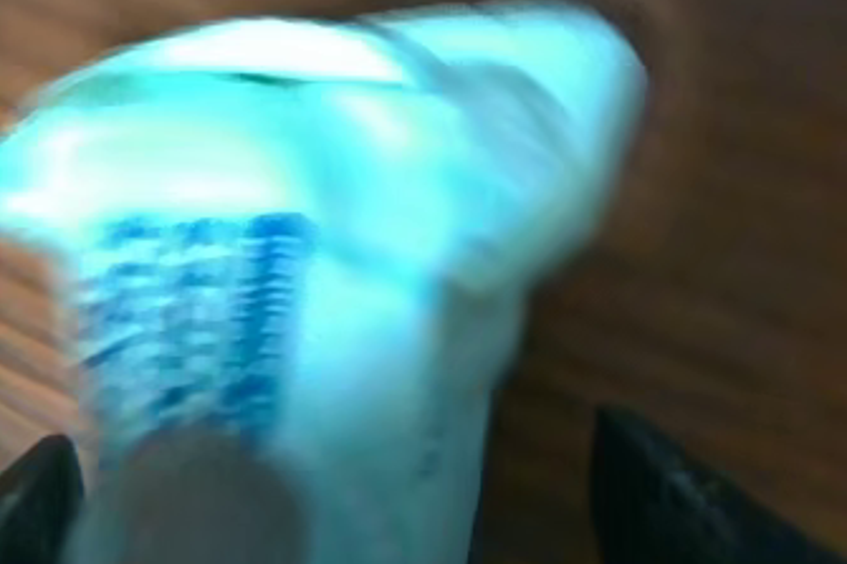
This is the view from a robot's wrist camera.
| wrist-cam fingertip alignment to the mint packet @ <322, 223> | right by 0.001m, then up by 0.038m |
